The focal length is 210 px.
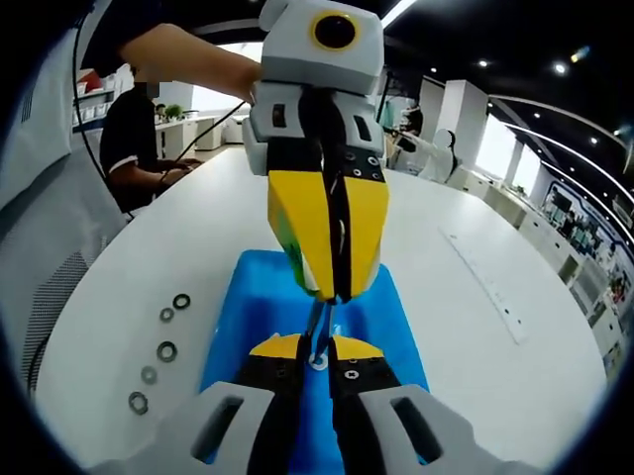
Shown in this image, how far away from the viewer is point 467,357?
15.4cm

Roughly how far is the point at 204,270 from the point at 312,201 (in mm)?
181

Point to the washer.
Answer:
[317, 361]

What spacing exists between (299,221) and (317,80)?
10.3 cm

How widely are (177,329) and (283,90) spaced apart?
0.653 ft

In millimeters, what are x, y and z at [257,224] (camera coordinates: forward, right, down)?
(295, -90, -27)

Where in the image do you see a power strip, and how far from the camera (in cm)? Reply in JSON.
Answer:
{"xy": [485, 287], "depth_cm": 25.4}

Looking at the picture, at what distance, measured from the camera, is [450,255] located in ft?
1.03

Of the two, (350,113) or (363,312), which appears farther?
(363,312)

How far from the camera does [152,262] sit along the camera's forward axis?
0.624ft

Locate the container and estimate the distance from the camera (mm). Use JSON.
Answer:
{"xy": [249, 298], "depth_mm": 171}

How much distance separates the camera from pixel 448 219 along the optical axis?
1.511 ft

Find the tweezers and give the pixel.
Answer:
(326,331)

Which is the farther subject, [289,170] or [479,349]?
[479,349]

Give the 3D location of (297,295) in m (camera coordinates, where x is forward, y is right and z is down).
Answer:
(0.186, -0.019, 0.048)

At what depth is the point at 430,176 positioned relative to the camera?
1.90 metres

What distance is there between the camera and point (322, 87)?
11.2 cm

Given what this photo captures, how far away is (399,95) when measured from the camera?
1.41 meters

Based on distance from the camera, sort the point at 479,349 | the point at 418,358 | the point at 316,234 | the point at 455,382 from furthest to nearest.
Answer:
the point at 479,349
the point at 455,382
the point at 418,358
the point at 316,234

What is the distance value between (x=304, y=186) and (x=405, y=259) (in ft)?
0.81

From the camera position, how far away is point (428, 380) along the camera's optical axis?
136 mm
